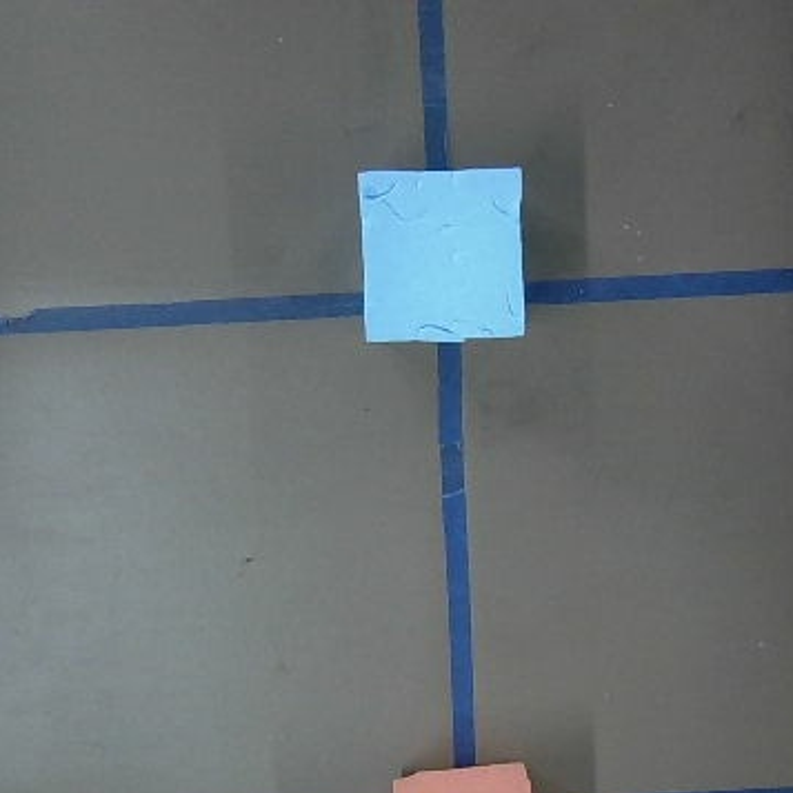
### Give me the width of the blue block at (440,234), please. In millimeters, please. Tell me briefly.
The breadth of the blue block at (440,234) is about 56 millimetres.

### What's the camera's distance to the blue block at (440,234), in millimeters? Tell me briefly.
Along the camera's viewing axis, the blue block at (440,234) is 374 millimetres out.

